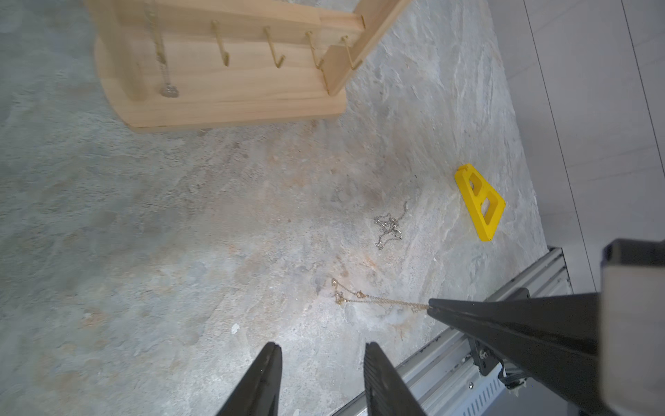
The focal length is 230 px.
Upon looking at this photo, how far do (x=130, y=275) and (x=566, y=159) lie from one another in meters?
0.794

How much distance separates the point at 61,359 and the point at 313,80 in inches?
13.12

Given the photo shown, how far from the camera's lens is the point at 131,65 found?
0.547 feet

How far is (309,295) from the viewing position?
0.264 metres

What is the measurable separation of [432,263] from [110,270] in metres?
0.385

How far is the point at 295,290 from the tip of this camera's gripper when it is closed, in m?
0.167

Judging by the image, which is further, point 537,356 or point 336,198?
point 336,198

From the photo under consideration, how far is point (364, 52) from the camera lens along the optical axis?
0.235 m

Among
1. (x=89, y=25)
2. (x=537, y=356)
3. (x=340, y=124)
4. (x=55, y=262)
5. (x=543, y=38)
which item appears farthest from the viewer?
(x=543, y=38)

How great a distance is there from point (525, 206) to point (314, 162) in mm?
520

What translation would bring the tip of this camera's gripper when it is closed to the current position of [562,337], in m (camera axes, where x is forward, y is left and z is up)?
(0.017, -0.117, -0.003)

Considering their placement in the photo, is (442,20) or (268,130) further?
(442,20)

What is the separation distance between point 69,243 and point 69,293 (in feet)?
0.117

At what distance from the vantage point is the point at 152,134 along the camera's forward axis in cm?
21.4

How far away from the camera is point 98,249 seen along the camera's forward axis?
0.616ft

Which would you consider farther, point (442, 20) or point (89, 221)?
point (442, 20)

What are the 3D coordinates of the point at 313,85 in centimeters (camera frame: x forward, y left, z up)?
(28.3, 1.1, 15.2)

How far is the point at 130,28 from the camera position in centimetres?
15.0

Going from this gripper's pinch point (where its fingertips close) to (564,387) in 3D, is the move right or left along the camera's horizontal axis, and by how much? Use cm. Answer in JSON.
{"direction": "right", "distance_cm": 11.5}

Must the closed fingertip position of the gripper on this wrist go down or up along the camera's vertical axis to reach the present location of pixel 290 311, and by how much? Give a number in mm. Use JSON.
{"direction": "down", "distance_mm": 44}

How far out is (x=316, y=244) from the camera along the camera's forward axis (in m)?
0.275

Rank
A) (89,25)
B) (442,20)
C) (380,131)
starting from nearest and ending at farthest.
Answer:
(89,25) < (380,131) < (442,20)

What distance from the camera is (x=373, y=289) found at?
30.5 centimetres

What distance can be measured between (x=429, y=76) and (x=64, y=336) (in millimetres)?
551

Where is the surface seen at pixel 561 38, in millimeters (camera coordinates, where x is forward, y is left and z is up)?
(485, -497, 352)

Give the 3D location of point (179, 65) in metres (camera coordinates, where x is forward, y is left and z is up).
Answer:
(0.214, 0.132, 0.132)

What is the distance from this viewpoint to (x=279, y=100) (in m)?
0.262
